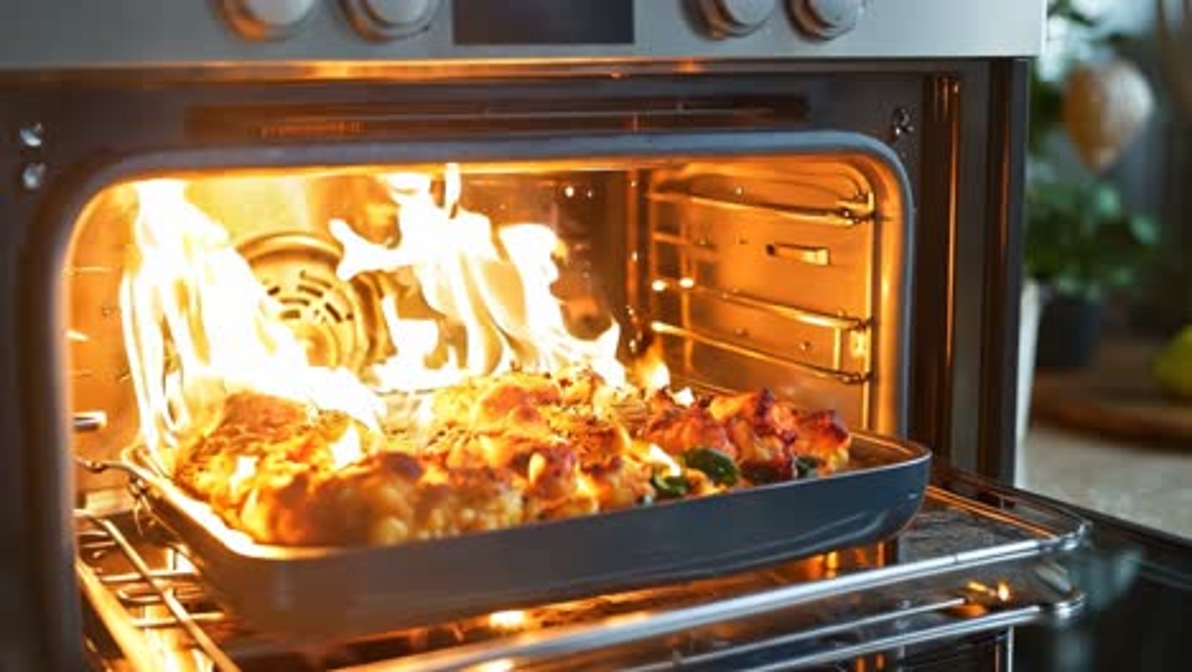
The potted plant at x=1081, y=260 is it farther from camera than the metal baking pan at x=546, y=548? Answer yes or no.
yes

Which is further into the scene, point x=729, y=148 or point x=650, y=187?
point x=650, y=187

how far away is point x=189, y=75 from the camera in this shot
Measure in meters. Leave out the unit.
1.25

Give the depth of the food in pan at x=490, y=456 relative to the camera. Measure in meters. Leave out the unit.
1.36

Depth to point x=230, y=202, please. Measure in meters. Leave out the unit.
1.48

